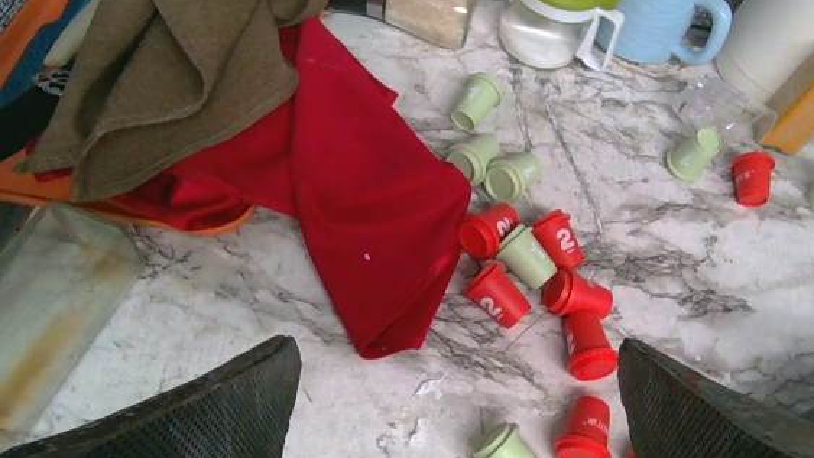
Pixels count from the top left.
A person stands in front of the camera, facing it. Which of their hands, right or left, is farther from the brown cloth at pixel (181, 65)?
Left
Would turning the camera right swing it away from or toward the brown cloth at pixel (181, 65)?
Away from
